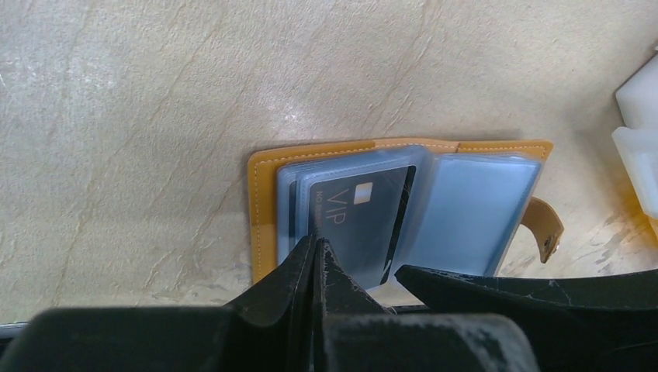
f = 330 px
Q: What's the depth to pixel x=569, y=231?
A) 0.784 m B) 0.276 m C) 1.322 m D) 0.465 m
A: B) 0.276 m
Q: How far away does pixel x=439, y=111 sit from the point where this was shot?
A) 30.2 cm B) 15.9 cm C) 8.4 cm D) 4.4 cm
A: B) 15.9 cm
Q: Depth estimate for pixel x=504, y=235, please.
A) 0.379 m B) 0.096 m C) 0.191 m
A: C) 0.191 m
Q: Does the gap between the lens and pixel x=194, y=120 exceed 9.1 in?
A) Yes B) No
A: B) No
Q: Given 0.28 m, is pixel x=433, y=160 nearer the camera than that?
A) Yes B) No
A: A) Yes
